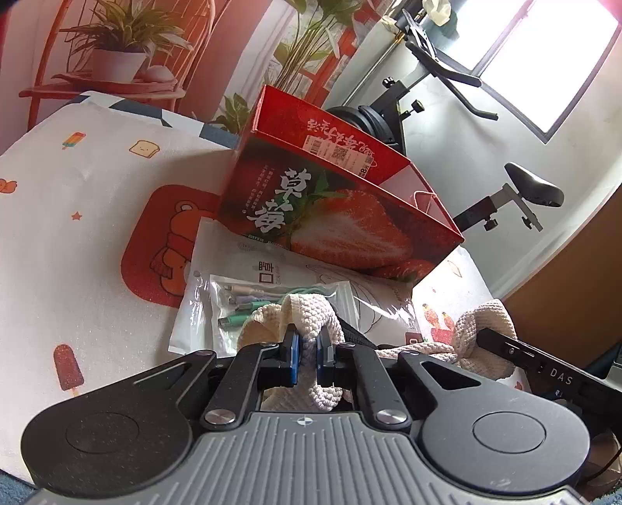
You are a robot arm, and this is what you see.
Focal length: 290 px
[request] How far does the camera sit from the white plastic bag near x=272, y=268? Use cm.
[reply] 30.2 centimetres.
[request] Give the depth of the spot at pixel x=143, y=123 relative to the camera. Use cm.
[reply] 39.6 centimetres.
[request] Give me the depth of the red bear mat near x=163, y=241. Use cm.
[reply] 27.9 centimetres.
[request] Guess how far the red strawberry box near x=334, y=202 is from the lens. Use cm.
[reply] 30.5 centimetres.
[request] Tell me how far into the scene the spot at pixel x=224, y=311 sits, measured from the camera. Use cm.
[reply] 24.2 centimetres.
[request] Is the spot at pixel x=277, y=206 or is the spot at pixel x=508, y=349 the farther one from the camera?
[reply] The spot at pixel x=277, y=206.
